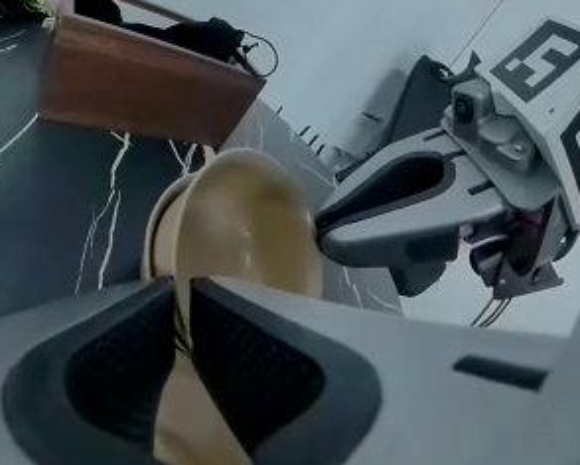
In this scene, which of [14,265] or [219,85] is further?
[219,85]

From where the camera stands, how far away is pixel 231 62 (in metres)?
0.264

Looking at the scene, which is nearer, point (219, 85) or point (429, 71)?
point (219, 85)

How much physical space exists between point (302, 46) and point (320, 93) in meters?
0.253

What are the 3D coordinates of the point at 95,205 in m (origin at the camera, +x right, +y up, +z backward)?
(-0.131, 0.012, -0.176)

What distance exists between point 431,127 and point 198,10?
1.099 meters

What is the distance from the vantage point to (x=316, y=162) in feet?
1.571

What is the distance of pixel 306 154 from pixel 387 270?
20.6cm

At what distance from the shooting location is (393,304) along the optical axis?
0.372m

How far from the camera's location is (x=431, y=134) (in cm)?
20.9

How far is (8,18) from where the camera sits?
180mm

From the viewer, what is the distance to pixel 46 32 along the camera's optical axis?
21.7cm

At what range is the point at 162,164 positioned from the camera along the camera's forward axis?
24.6 centimetres

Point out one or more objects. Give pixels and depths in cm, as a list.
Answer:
- tan bowl (237,227): 17.7 cm

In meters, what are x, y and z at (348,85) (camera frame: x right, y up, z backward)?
(0.249, 0.534, -1.076)

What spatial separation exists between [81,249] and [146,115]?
5.44 inches

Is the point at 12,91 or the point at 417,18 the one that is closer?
the point at 12,91

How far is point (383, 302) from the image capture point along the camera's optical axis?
36.0cm
